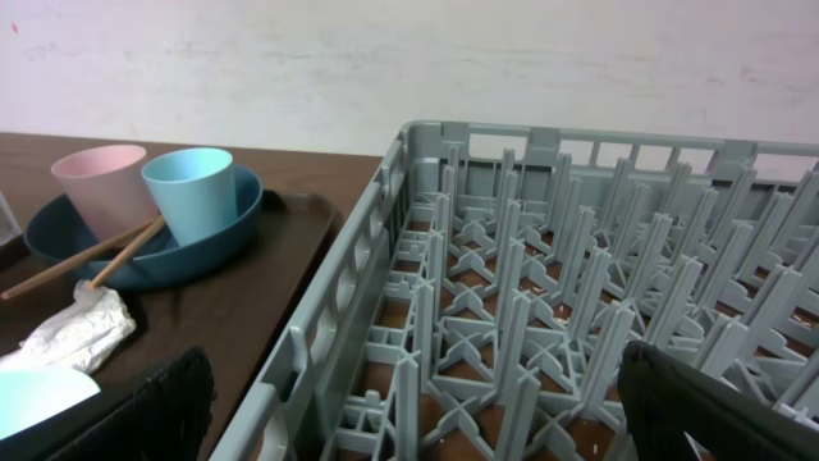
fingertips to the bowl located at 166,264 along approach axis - 22.2 cm
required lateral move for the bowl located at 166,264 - Left
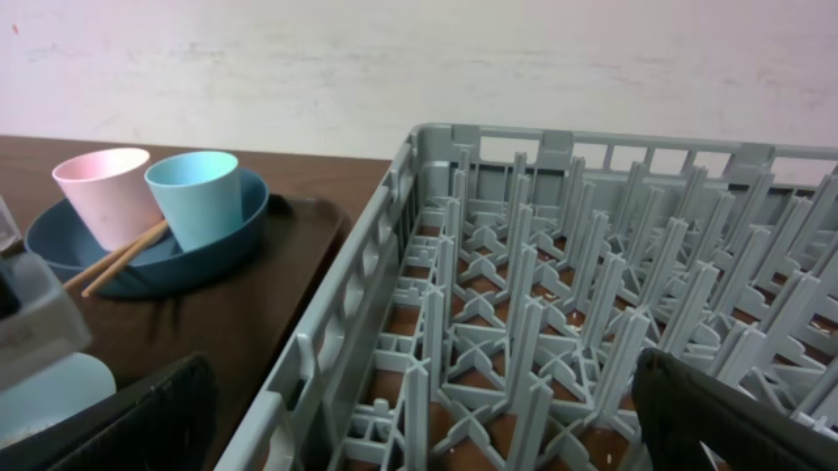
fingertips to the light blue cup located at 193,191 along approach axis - 25.6 cm
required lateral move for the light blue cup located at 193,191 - Left
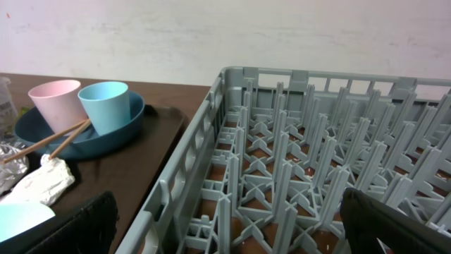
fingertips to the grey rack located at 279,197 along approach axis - 11.9 cm
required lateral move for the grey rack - Right
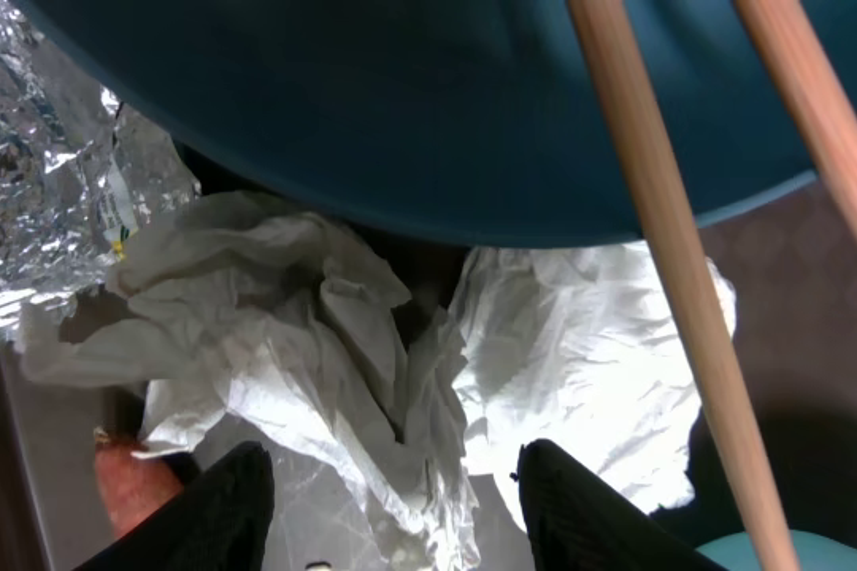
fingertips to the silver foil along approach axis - 3.7 cm
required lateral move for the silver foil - Left
